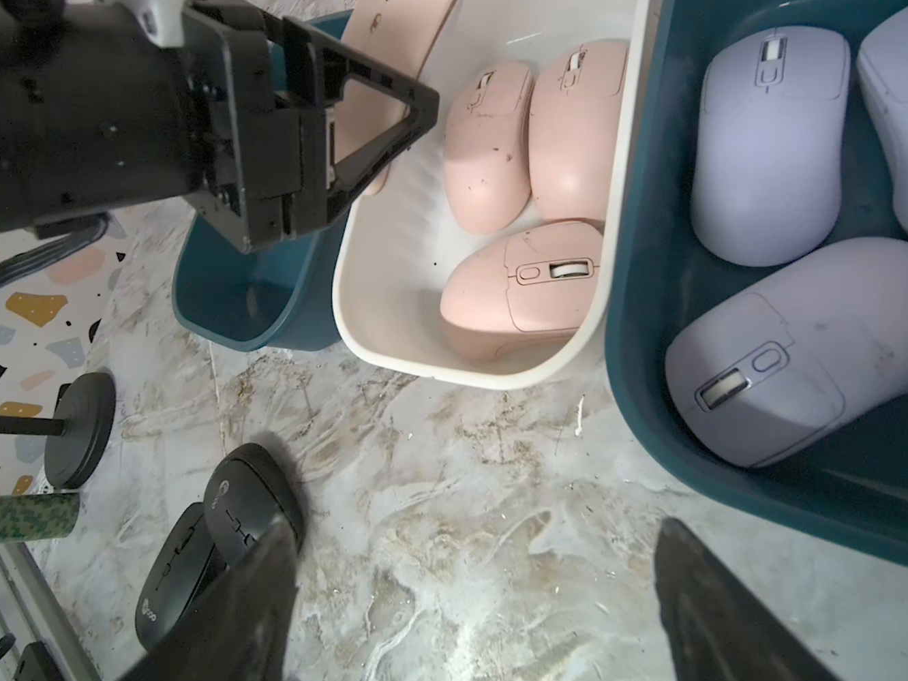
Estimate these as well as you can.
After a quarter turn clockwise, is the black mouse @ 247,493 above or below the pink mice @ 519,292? above
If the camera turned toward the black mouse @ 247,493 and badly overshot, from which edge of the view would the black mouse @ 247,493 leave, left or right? right
